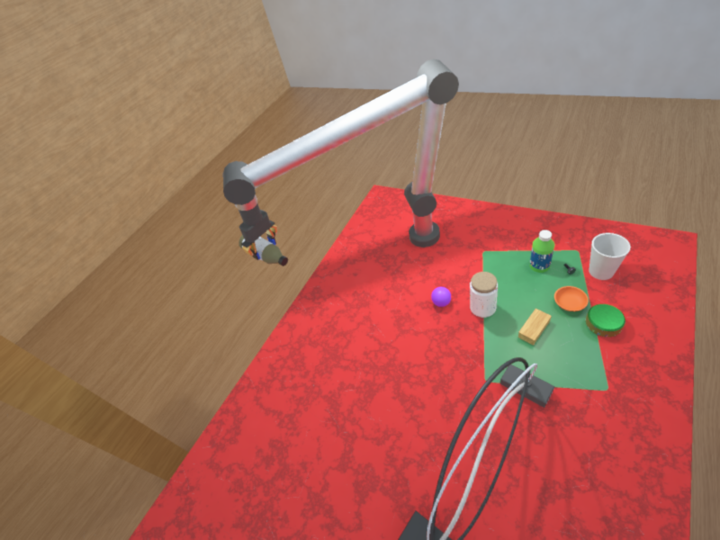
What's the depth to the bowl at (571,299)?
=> 112.6 cm
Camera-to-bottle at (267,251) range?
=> 123.6 cm
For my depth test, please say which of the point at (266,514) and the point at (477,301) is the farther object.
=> the point at (477,301)
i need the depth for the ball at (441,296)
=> 116.3 cm
